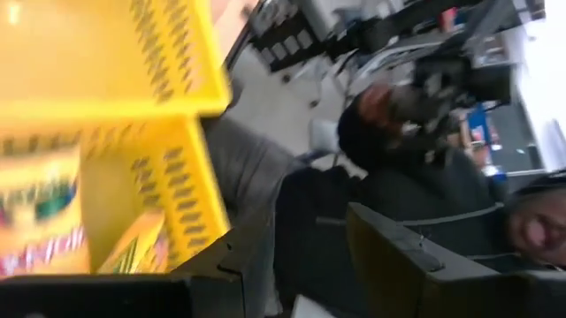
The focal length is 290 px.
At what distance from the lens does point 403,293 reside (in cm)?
6.5

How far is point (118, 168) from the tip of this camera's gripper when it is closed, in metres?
0.29

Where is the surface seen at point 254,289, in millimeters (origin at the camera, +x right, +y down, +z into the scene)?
(-7, 30, 68)

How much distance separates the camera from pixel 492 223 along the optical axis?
0.49 meters

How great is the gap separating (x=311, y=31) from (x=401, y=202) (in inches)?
19.86

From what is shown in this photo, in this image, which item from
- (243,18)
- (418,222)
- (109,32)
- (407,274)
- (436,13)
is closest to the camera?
(407,274)

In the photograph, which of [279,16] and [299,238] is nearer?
[299,238]

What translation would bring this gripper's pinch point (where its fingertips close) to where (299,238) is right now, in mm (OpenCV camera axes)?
(18, 134, 457)

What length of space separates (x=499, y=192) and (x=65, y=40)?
0.68 m

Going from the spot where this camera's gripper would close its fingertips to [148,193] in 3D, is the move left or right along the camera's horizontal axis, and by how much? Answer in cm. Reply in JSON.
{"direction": "left", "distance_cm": 16.7}

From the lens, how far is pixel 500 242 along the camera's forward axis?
475 mm

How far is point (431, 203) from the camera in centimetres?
51.2

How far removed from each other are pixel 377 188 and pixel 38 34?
52.7 cm

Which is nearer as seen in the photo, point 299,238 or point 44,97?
point 44,97

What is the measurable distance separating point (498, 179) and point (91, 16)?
2.236ft

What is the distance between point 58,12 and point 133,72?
0.09 m

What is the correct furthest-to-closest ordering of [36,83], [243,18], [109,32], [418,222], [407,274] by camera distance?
1. [243,18]
2. [418,222]
3. [109,32]
4. [36,83]
5. [407,274]

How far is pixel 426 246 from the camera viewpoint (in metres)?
0.07

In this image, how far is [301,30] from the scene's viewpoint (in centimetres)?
75.8

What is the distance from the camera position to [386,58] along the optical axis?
6.184ft

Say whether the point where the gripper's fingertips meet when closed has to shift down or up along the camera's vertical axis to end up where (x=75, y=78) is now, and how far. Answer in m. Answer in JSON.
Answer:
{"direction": "up", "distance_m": 0.108}

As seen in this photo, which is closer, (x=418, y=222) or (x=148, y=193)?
(x=148, y=193)

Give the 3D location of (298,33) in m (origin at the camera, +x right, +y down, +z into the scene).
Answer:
(0.035, -0.346, 0.766)

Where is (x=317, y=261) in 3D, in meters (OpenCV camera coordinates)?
(0.062, 0.190, 0.543)

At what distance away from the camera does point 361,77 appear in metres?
2.08

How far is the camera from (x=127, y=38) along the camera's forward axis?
0.35 m

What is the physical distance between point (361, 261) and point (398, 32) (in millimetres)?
805
